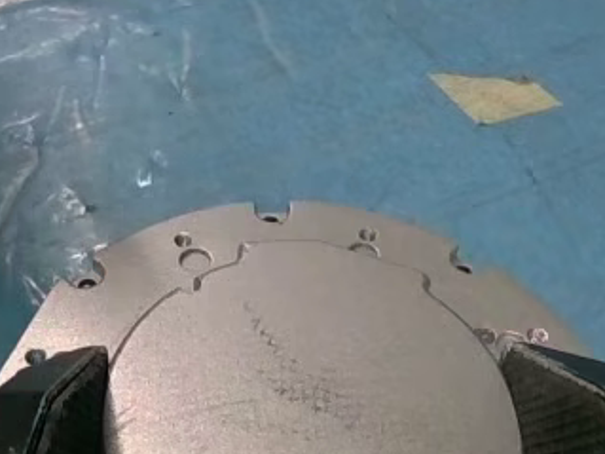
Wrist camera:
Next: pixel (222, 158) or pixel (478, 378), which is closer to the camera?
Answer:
pixel (478, 378)
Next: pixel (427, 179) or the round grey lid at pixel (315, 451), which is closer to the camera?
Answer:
the round grey lid at pixel (315, 451)
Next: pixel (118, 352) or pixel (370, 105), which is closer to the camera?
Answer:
pixel (118, 352)
